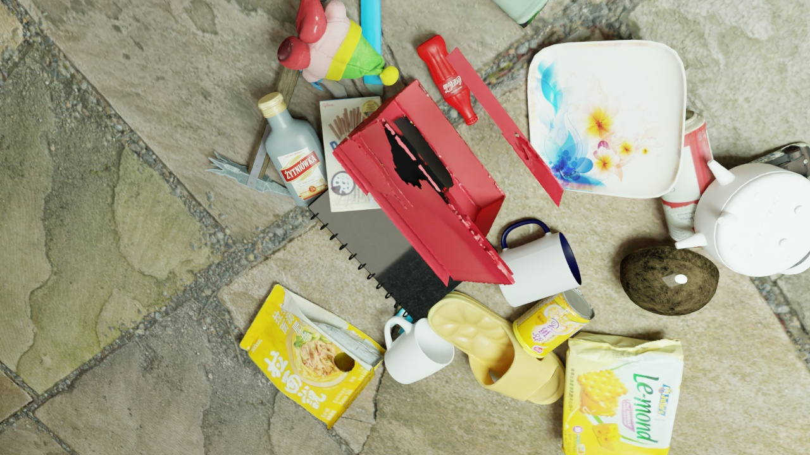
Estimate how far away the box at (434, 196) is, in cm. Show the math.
Endpoints: (374, 112), (512, 283)
Actual span ≈ 25.3 cm
Span in pixels = √((512 − 374)² + (283 − 112)²) = 220 px
Focal length ≈ 580 px
Depth = focal length × actual span ÷ span in pixels = 580 × 25.3 ÷ 220 = 66.7 cm
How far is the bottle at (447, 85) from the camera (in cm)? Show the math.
Endpoints: (427, 40), (474, 123)
Actual span ≈ 12.2 cm
Span in pixels = √((474 − 427)² + (123 − 40)²) = 95 px
Depth = focal length × actual span ÷ span in pixels = 580 × 12.2 ÷ 95 = 74.5 cm
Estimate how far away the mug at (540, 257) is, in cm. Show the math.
Endpoints: (526, 218), (526, 304)
Actual span ≈ 12.1 cm
Span in pixels = 304 − 218 = 86 px
Depth = focal length × actual span ÷ span in pixels = 580 × 12.1 ÷ 86 = 81.6 cm
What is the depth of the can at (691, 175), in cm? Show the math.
Endpoints: (704, 117), (669, 235)
Actual span ≈ 15.2 cm
Span in pixels = √((704 − 669)² + (235 − 117)²) = 123 px
Depth = focal length × actual span ÷ span in pixels = 580 × 15.2 ÷ 123 = 71.7 cm
